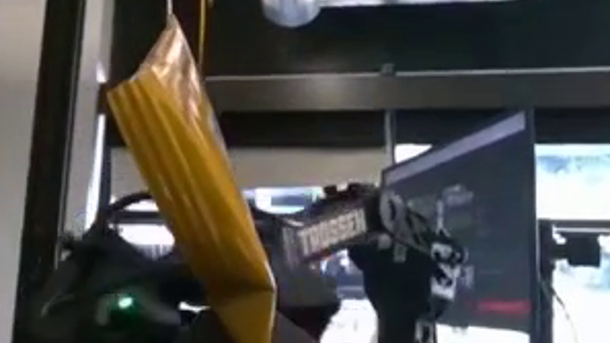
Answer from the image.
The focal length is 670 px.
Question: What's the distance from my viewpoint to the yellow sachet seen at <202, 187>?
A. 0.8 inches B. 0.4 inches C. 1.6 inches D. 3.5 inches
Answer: D

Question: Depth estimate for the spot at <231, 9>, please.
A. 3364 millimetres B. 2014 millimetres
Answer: A

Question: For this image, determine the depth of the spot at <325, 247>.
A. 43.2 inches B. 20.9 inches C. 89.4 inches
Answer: B

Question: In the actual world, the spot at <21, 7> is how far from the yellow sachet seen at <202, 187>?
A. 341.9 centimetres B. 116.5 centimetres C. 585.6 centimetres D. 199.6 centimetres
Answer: A

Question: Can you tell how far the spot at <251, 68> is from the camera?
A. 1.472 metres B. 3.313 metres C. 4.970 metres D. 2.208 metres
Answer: B

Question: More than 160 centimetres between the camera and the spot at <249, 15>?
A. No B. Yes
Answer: B

